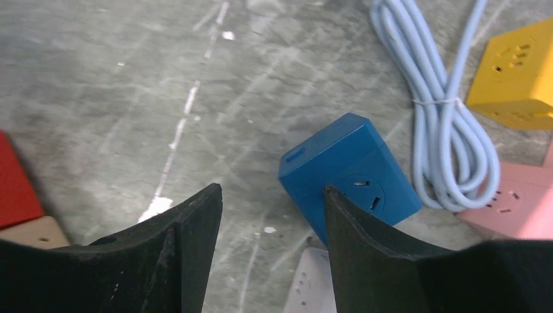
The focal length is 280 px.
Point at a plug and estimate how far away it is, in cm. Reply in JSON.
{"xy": [342, 159], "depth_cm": 15.4}
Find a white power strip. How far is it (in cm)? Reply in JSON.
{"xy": [312, 291], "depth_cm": 22.4}
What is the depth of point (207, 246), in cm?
11.8
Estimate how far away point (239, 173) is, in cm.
20.5
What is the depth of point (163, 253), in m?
0.075
